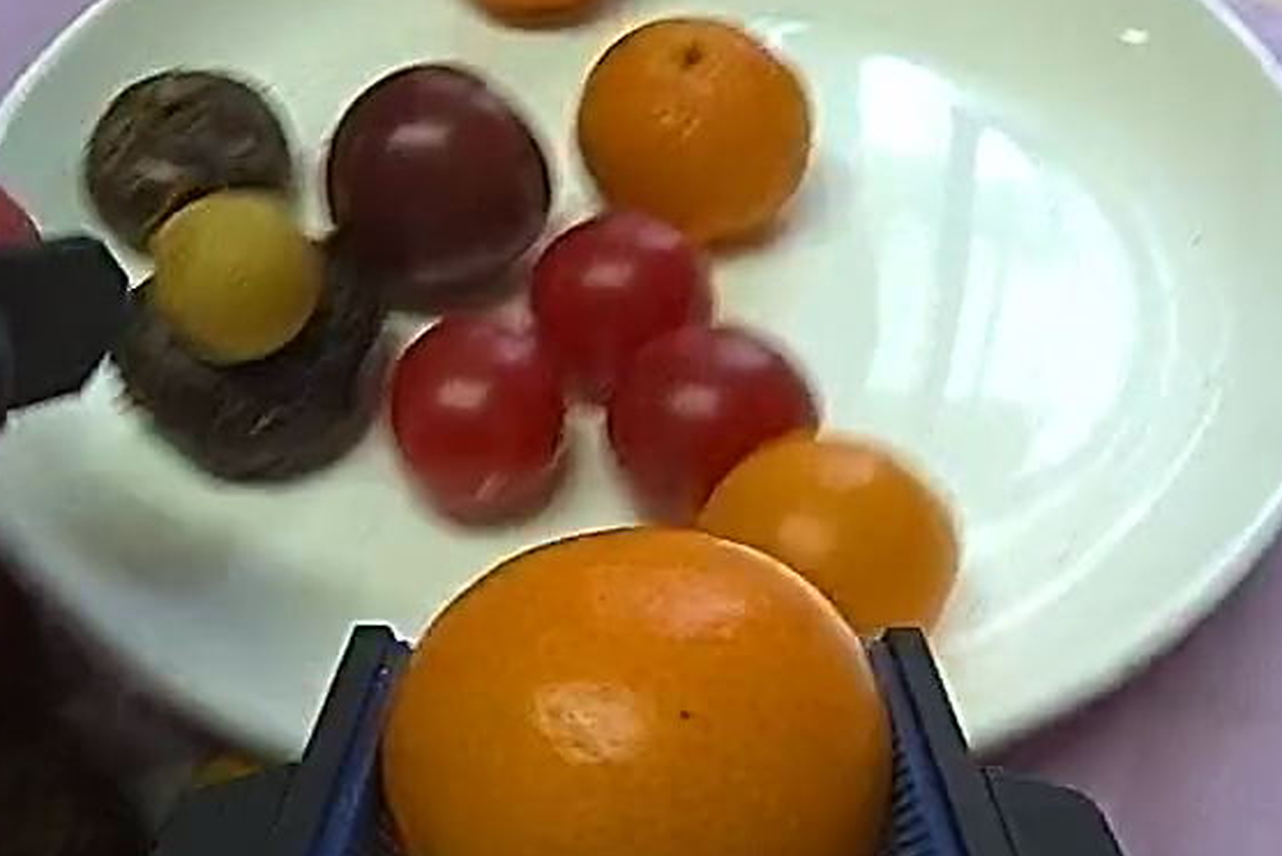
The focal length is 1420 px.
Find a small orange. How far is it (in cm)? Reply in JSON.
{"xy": [639, 739], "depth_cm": 9.4}
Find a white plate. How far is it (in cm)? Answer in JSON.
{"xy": [1064, 261], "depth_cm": 26.1}
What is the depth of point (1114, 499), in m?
0.218
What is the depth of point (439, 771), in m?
0.097
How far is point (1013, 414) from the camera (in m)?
0.236
